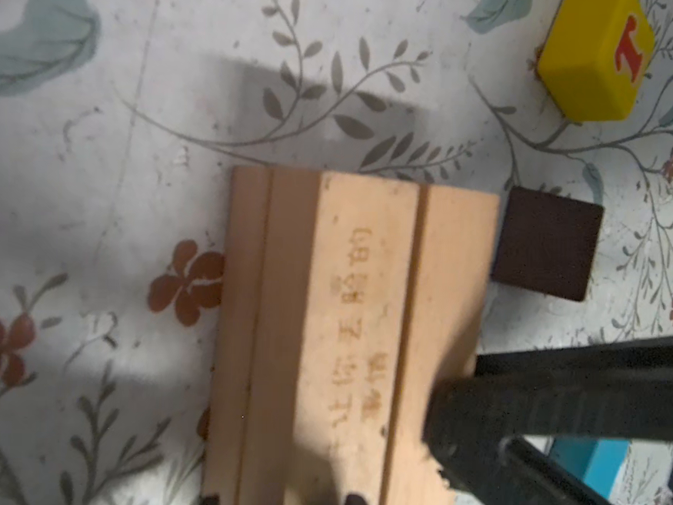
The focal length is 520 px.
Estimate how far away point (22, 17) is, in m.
0.083
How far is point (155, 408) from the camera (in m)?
0.105
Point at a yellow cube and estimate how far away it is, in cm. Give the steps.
Location: (599, 42)
Edge pixels: (550, 32), (646, 67)
Size in the image = sqrt((646 - 550)^2 + (67 - 32)^2) = 102 px
True size ≈ 3.3 cm
Distance = focal length * true size / size in the image = 520 * 3.3 / 102 = 16.8 cm
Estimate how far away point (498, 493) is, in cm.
10.3
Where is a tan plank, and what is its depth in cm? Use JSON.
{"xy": [451, 244], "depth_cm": 10.6}
